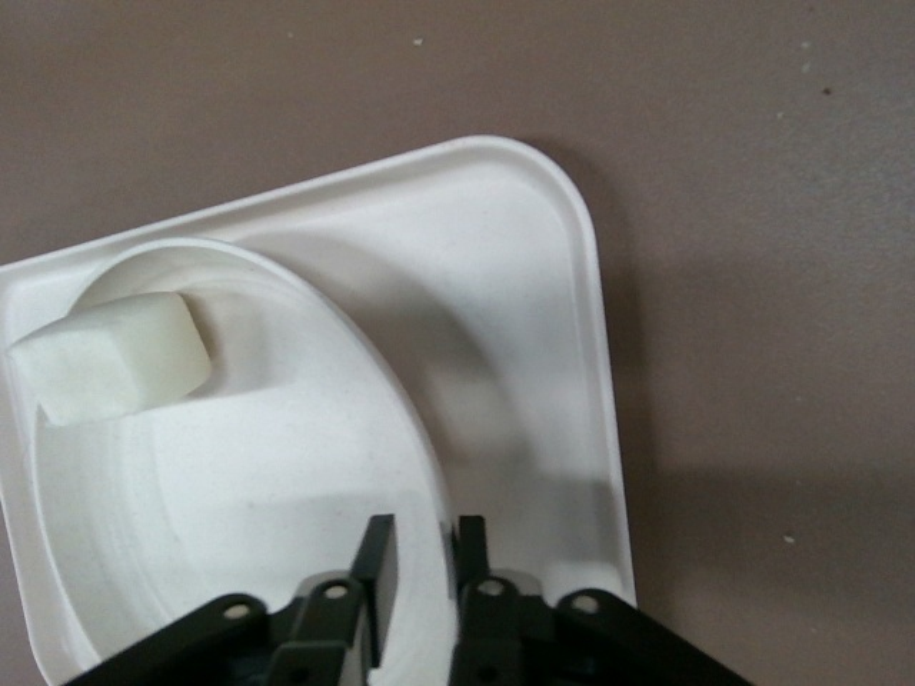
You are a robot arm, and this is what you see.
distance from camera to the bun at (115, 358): 17.9 cm
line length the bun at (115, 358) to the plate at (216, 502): 7.6 cm
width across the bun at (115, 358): 3.9 cm
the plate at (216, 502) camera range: 22.5 cm
